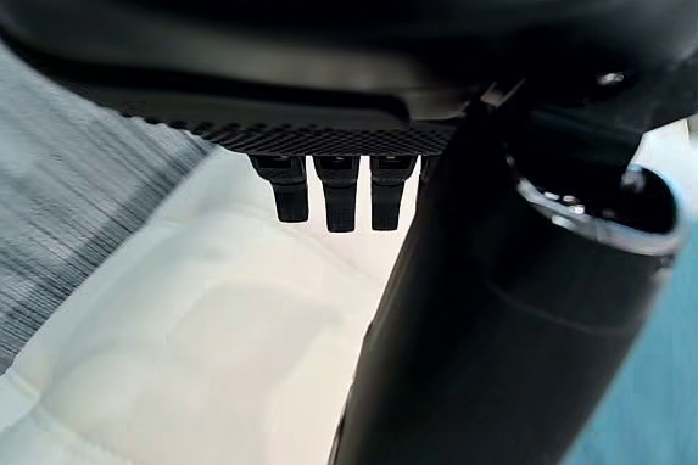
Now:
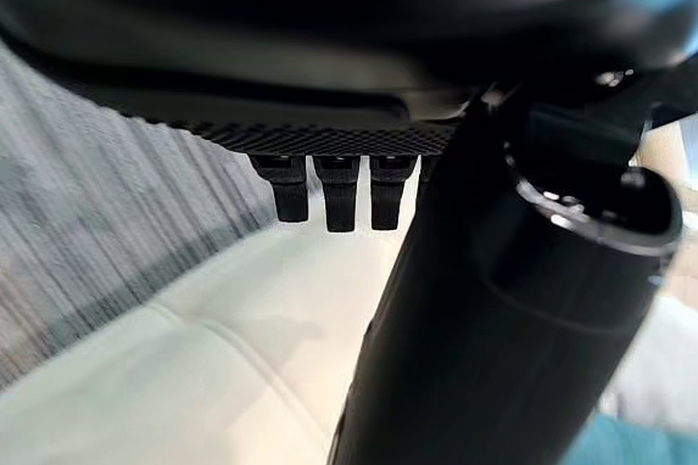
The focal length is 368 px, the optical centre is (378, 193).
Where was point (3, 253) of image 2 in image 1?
[7, 234]
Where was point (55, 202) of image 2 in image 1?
[36, 173]
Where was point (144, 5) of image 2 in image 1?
on the gripper
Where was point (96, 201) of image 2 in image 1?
[76, 163]
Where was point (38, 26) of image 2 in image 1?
on the gripper
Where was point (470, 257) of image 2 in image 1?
on the gripper
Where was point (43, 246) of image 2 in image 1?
[43, 218]
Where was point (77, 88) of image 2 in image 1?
on the gripper
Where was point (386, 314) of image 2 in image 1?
on the gripper
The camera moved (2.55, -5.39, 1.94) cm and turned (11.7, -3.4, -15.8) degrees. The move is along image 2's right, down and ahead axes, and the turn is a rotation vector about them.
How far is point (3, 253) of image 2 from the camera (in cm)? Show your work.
Same point in image 1: (7, 234)
Lens distortion: small
Without the rotation = (7, 234) rotated by (-11.7, 3.4, 15.8) degrees = (36, 209)
Shift in y = 209 - 253 = -44 px
Pixels from centre = 209 - 193 = 16 px
Depth = (focal length × move down - pixels from centre × move ahead) / shift = (368 × (-5.39) - 16 × 1.94) / (-44) = (-1983.52 - 31.04) / (-44) = -2014.56 / (-44) = 45.8 cm
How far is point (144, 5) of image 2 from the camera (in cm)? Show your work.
Same point in image 1: it moves with the camera, so can't triangulate
Depth ≈ 4.9 cm
